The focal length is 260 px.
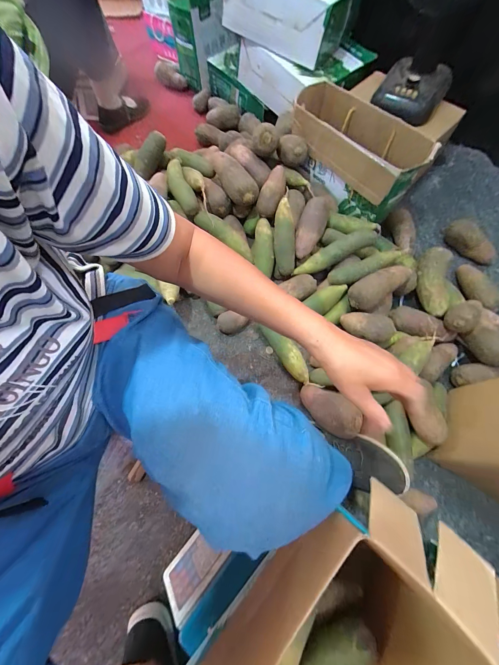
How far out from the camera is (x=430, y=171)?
93.4cm

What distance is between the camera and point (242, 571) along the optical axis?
1.463 feet

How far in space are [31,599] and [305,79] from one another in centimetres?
128.5

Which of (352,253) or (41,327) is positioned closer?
(41,327)

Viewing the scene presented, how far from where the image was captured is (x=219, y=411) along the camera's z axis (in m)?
0.212

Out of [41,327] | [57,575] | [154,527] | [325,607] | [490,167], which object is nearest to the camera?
[41,327]

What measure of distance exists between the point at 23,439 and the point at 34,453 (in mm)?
39

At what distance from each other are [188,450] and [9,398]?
0.508 ft

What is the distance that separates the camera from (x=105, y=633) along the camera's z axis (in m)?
0.501

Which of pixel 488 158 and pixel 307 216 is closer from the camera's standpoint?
pixel 307 216

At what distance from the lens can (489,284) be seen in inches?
28.52

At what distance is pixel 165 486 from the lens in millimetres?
204

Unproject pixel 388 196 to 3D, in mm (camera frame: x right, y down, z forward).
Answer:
(379, -372, 716)

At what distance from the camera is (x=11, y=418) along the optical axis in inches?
8.72

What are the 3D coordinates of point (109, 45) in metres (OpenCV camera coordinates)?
(-0.498, -1.018, 0.928)

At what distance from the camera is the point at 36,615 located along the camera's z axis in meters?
0.261

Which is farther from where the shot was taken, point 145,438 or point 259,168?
point 259,168

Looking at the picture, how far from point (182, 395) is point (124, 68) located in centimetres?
142.5

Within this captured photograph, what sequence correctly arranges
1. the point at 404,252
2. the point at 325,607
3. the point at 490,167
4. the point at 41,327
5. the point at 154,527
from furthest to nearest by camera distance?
the point at 490,167 > the point at 404,252 > the point at 154,527 > the point at 325,607 > the point at 41,327

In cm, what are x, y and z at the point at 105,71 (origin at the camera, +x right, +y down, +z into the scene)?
(-52.1, -94.5, 94.6)

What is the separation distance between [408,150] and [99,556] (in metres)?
1.207

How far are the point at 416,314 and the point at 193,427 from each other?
2.241 ft

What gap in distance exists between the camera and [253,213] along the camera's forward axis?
797mm
